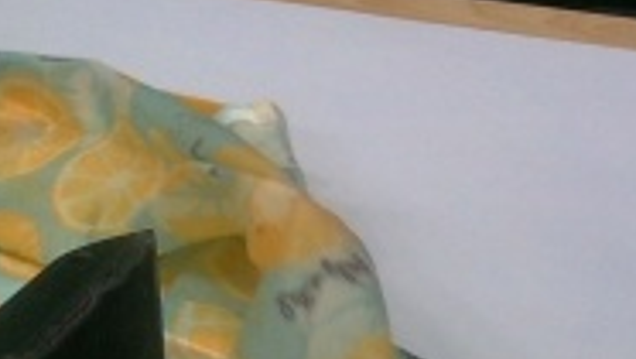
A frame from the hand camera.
<question>need distance point x=268, y=8 to point x=138, y=138
A) 8.1 inches
B) 4.5 inches</question>
<answer>A</answer>
<question>need distance point x=114, y=128 to point x=449, y=285
A) 5.2 inches
B) 1.5 inches
C) 0.8 inches
D) 2.8 inches</question>
<answer>A</answer>
<question>need distance point x=617, y=52 to point x=415, y=206
A) 6.6 inches
B) 11.8 inches</question>
<answer>A</answer>
<question>Okay, point x=617, y=52 versus point x=449, y=285: which one's closer to the camera?
A) point x=449, y=285
B) point x=617, y=52</question>
<answer>A</answer>
<question>depth of point x=138, y=138
A) 10.4 inches
B) 4.7 inches</question>
<answer>A</answer>
